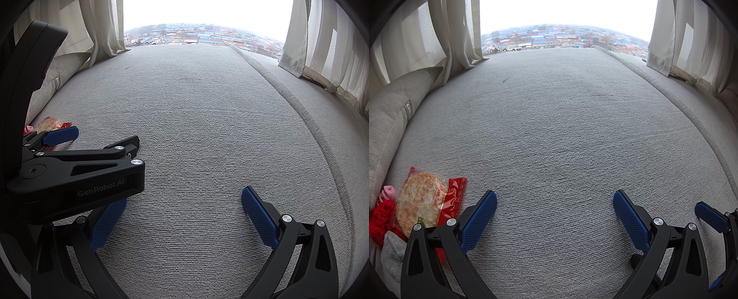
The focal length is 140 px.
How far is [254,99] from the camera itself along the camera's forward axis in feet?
0.61

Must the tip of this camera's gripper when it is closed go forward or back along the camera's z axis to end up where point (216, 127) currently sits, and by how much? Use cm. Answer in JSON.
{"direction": "forward", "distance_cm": 2.2}

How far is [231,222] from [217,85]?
0.20 m

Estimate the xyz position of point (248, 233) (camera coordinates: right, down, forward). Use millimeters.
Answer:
(48, 62, 85)

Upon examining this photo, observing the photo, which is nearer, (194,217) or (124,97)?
(194,217)

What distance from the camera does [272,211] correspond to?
0.232 ft

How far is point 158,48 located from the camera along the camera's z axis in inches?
16.02

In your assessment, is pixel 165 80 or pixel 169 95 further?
pixel 165 80

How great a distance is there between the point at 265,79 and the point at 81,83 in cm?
46.0

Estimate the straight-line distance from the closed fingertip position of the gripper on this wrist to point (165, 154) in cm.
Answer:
3.8

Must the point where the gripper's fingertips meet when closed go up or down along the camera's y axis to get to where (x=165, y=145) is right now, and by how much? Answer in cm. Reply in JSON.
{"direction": "up", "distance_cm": 4.2}

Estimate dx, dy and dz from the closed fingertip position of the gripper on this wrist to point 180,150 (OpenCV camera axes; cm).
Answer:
(-0.5, -3.7, 0.5)

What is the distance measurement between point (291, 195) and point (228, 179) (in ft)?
0.22

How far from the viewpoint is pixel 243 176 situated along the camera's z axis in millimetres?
115

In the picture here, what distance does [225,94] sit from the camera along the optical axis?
0.19m

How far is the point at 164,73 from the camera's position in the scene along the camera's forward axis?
0.802 ft

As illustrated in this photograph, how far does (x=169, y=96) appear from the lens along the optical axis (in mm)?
191

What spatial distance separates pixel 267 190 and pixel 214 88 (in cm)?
16.6

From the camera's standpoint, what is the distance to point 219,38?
0.42 metres

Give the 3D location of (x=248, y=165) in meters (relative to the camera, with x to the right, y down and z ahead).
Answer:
(0.059, 0.014, 0.121)

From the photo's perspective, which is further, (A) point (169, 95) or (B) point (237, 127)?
(A) point (169, 95)

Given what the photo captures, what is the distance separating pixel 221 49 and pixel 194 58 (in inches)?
7.50

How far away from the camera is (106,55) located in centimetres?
40.5

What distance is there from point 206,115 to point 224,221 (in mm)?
118

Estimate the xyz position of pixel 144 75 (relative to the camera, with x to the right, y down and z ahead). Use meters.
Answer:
(-0.079, -0.149, 0.246)

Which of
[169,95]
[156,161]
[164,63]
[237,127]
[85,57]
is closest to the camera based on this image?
[156,161]

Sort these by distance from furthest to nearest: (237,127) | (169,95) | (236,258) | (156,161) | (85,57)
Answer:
(85,57), (169,95), (237,127), (156,161), (236,258)
